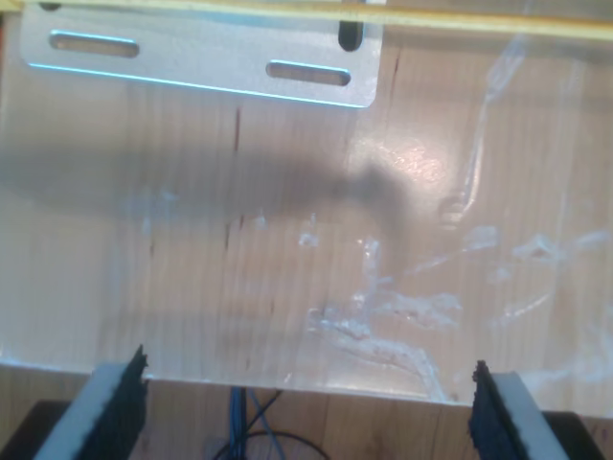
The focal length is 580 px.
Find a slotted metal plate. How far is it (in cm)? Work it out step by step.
Pixel: (202, 57)
Endpoints: (20, 31), (378, 67)
Size in pixels = √((378 - 20)² + (67 - 31)²) = 360 px
Real size ≈ 12.5 cm
Distance = focal length × real size / size in pixels = 580 × 12.5 / 360 = 20.1 cm
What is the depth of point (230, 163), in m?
0.215
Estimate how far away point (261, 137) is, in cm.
21.5
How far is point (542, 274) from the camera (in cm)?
23.2
